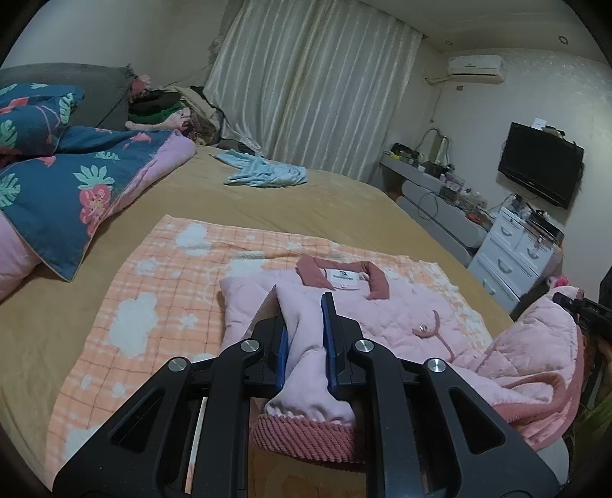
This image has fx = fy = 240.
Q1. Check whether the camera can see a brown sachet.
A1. no

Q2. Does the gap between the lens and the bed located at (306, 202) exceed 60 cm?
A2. yes

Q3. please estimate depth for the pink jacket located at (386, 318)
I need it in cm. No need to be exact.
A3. Somewhere near 42 cm.

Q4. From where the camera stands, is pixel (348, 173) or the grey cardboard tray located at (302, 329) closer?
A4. I don't see the grey cardboard tray anywhere in the frame.

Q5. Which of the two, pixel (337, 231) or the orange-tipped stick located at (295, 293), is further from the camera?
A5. I don't see any orange-tipped stick in this image.

